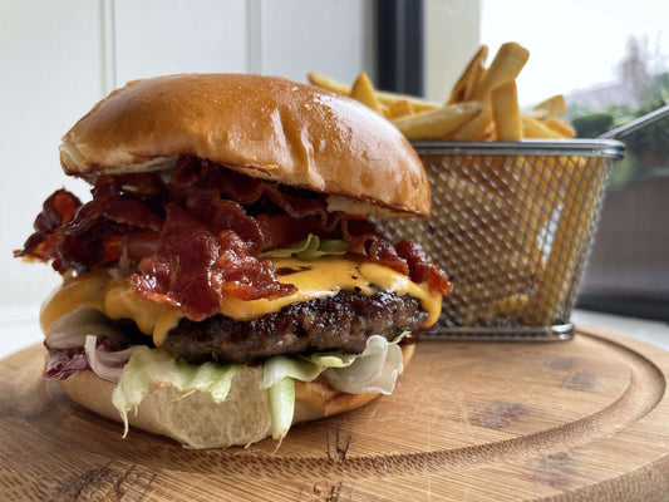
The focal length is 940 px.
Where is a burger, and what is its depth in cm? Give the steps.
Position in the image: (234, 259)
Edges: (42, 308), (426, 213)
Size in pixels = √((426 − 42)² + (308 − 213)²) = 396 px
Actual size ≈ 11.6 cm
Distance = focal length × actual size ÷ size in pixels = 940 × 11.6 ÷ 396 = 27.5 cm
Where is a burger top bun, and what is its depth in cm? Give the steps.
Position in the image: (251, 137)
Edges: (83, 117), (419, 162)
Size in pixels = √((419 − 83)² + (162 − 117)²) = 339 px
Actual size ≈ 9.9 cm
Distance = focal length × actual size ÷ size in pixels = 940 × 9.9 ÷ 339 = 27.5 cm
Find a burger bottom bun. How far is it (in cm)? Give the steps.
Position in the image: (210, 413)
Edges: (74, 400), (375, 395)
Size in pixels = √((375 − 74)² + (400 − 395)²) = 301 px
Actual size ≈ 8.5 cm
Distance = focal length × actual size ÷ size in pixels = 940 × 8.5 ÷ 301 = 26.5 cm
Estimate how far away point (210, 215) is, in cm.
27.9
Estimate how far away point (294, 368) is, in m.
0.267
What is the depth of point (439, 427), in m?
0.278
